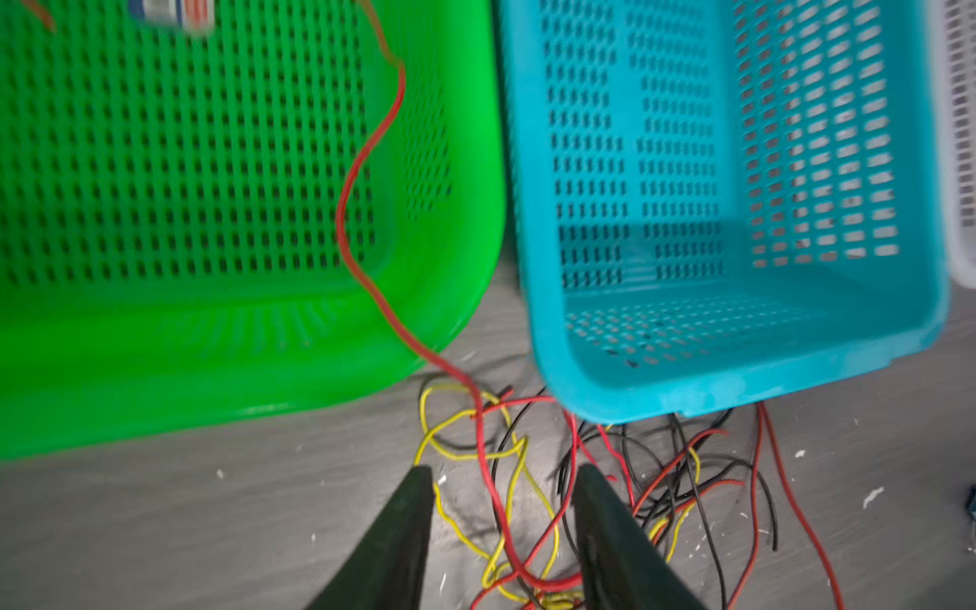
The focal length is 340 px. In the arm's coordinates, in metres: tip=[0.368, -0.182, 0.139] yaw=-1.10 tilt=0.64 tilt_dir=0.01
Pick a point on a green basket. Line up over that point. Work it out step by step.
Green basket: at (159, 370)
Spot straight below the gripper: (436, 401)
Gap right in the picture: about -0.091 m
Gap up in the picture: about 0.031 m
Picture right, in the arm's axes = (cos(yaw), sin(yaw)) = (cos(-1.10), sin(-1.10)) = (0.454, -0.891)
Picture up, in the arm's axes = (-sin(yaw), cos(yaw)) = (0.891, 0.454)
Move = gap right * picture right + gap up * picture up = -0.091 * (0.454, -0.891) + 0.031 * (0.891, 0.454) = (-0.014, 0.095) m
Goal = tip + move = (0.368, -0.182) + (-0.014, 0.095) = (0.354, -0.087) m
Length of the move = sqrt((-0.014)^2 + 0.095^2) = 0.096 m
Lined up to begin with (within 0.02 m)? 0.096 >= 0.02, so no
